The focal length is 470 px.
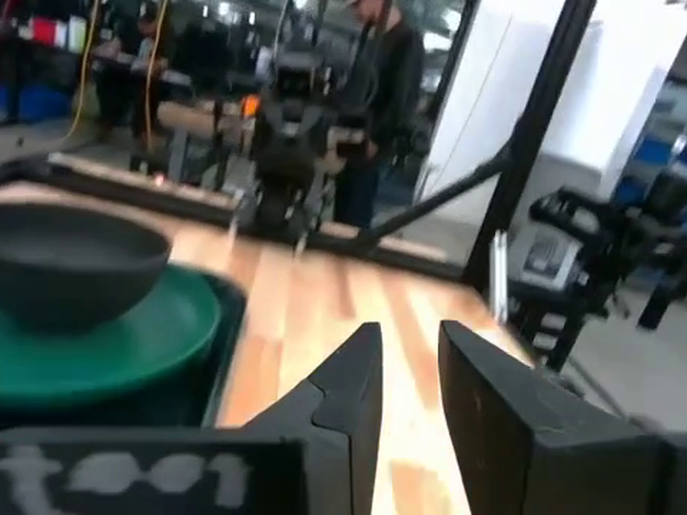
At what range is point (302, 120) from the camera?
54.8cm

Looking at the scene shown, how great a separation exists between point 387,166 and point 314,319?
5.512 feet

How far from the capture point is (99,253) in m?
0.431

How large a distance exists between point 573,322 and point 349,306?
1.573 ft

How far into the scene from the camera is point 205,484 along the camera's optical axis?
3.7cm

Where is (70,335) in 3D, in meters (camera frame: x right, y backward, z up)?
(-0.218, -0.383, -0.063)

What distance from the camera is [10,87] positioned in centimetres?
408.0

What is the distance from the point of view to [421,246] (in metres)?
0.928

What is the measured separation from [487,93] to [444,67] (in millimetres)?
427

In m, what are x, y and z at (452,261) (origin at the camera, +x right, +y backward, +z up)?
(0.212, -0.881, -0.007)

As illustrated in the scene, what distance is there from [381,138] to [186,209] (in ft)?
4.994

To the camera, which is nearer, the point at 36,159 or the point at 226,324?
the point at 226,324

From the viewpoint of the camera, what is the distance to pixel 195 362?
0.402m

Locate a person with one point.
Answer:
(392,86)

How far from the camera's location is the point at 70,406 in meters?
0.300

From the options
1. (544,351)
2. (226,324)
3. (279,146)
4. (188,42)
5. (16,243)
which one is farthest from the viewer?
(188,42)

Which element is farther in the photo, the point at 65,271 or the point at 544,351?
the point at 544,351

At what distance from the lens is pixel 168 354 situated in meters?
0.398
